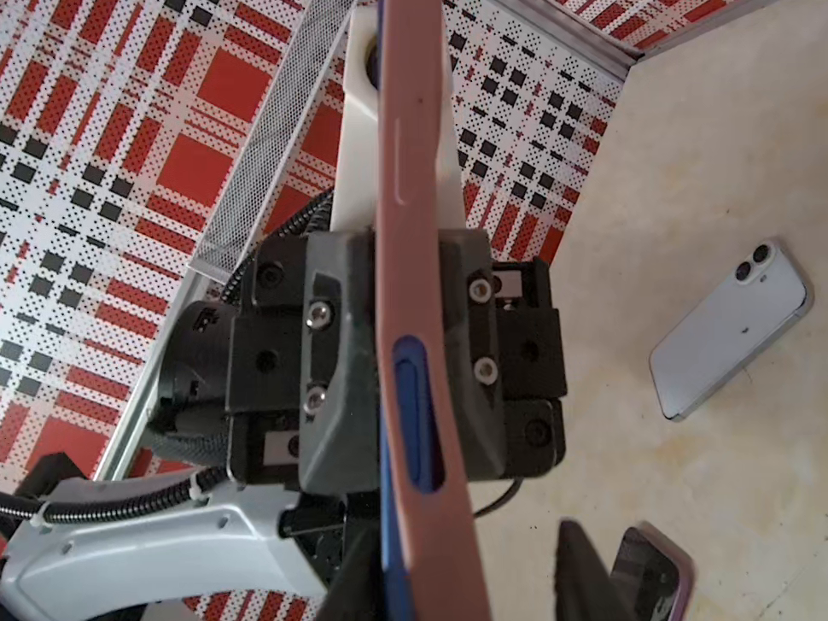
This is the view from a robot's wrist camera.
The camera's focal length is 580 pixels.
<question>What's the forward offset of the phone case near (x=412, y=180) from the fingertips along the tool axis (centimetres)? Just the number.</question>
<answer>3.2</answer>
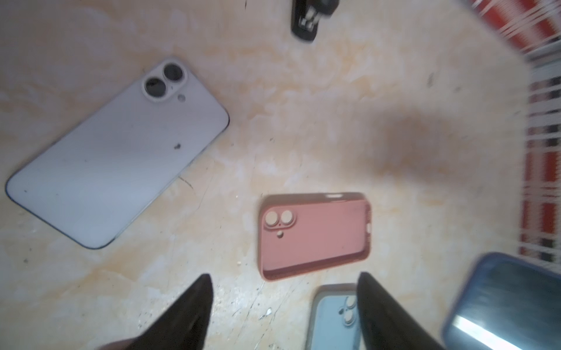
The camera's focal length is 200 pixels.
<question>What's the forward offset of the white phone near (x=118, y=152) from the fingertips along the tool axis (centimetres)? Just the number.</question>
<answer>8.3</answer>
